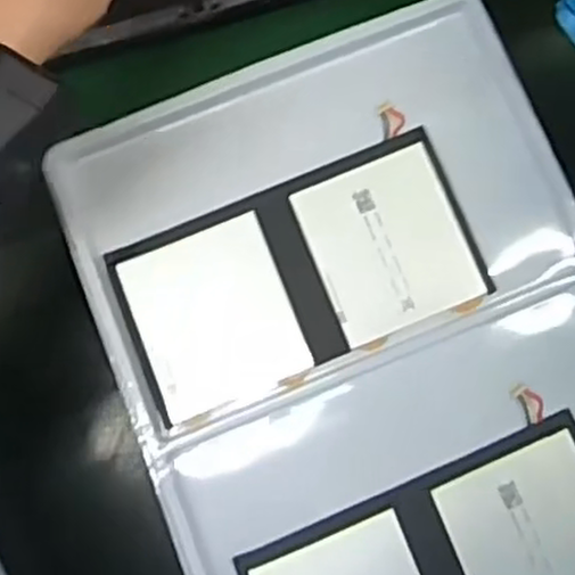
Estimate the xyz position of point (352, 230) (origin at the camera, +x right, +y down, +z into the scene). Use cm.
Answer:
(3.3, -2.9, 41.4)

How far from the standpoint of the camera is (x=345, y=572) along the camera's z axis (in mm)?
471

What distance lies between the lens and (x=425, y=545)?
0.398 metres

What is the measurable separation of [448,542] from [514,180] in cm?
17.8

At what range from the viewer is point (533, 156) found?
407 millimetres

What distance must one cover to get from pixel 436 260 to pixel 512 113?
85mm

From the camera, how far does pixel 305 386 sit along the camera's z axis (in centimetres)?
41.1

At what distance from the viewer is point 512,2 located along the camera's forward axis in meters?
0.463

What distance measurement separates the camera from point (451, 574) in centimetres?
39.7

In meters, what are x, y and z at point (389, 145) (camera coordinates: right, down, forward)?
(0.053, -0.073, 0.416)

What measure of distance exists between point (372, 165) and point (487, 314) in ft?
0.308

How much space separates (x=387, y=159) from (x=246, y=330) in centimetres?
15.7

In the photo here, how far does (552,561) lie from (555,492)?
0.031 meters

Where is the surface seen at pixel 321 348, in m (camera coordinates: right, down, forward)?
(0.017, 0.029, 0.408)

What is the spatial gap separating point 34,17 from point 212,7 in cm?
15.5

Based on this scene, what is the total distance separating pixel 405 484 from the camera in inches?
15.82

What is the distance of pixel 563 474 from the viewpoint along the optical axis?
0.396 meters

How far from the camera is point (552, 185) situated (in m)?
0.404
